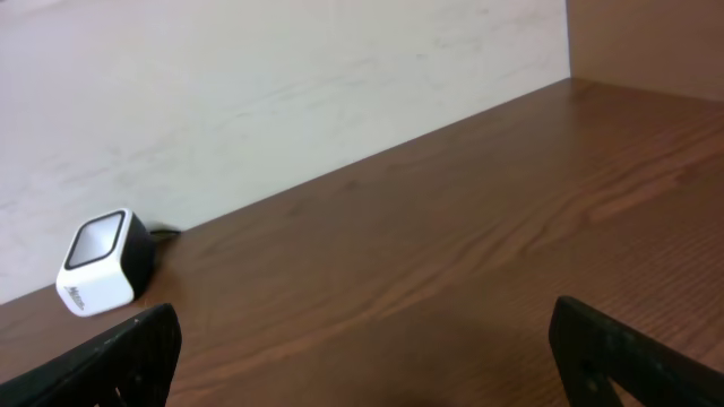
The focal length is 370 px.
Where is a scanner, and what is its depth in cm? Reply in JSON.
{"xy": [104, 263], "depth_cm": 44.0}
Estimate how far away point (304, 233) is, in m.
0.475
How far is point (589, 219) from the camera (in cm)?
33.6
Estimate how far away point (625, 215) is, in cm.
32.6
